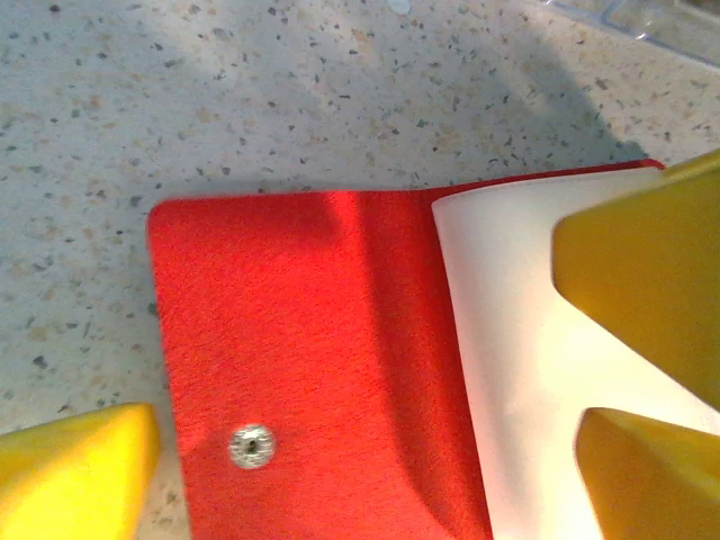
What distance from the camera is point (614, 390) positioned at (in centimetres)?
11.0

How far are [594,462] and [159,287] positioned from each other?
102 millimetres

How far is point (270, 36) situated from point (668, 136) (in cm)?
13.6

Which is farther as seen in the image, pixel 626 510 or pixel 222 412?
pixel 222 412

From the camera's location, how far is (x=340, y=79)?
129 mm

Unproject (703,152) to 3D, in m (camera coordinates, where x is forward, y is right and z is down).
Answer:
(0.150, 0.119, -0.041)

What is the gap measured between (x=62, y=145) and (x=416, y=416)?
0.115 metres

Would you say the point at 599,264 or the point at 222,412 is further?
the point at 222,412

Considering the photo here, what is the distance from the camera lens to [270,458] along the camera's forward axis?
10.4cm

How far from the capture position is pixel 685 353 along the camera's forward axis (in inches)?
2.34

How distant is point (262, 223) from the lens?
0.113 metres

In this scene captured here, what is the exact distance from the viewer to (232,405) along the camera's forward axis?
103mm

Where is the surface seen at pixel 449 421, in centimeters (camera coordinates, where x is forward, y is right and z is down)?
(11.5, 2.4, 4.0)

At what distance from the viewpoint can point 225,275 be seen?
4.25 inches

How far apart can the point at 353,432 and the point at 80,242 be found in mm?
83

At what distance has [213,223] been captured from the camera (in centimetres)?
11.0
